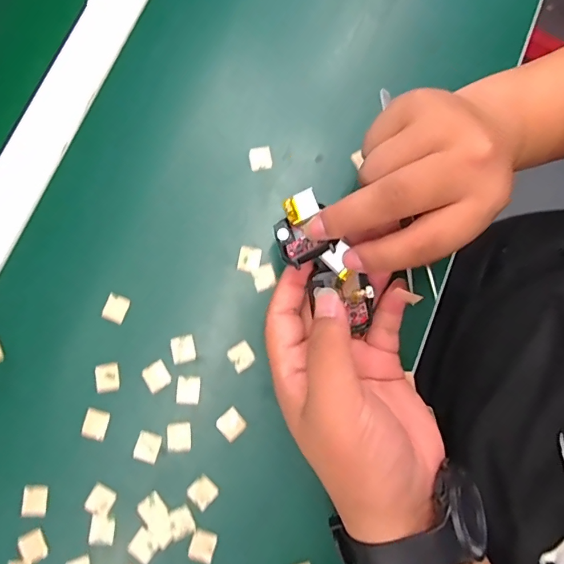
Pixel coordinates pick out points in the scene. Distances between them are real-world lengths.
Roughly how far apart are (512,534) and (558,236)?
0.26 meters

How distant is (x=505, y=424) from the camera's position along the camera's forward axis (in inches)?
11.83

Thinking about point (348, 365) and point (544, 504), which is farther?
point (544, 504)

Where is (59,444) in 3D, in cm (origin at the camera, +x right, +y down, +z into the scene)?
(-14.9, 10.7, 29.7)

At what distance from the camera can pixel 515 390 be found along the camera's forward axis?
0.30 metres

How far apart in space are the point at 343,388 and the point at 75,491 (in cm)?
20.1

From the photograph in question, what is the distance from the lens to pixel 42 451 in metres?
0.30

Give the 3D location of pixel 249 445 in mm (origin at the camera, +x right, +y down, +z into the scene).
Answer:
(-23, 109, 307)

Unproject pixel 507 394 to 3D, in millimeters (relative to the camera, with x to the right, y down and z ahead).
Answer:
(151, 73, 307)

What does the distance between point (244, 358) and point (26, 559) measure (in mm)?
185

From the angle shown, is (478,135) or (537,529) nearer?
(478,135)

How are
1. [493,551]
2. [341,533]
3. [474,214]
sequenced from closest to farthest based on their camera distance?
[474,214], [341,533], [493,551]

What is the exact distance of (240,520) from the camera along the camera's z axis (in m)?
0.30

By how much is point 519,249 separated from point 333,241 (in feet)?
0.85

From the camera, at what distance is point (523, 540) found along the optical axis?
10.76 inches

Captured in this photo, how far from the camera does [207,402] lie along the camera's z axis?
0.31m

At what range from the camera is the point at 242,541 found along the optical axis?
11.93 inches

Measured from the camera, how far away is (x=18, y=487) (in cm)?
29.3

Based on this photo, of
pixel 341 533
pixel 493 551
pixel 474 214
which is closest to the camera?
pixel 474 214

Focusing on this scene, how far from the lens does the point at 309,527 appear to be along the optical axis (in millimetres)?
307

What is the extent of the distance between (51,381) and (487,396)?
0.30 m

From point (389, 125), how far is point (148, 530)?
29.5 cm

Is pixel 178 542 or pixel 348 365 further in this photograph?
pixel 178 542
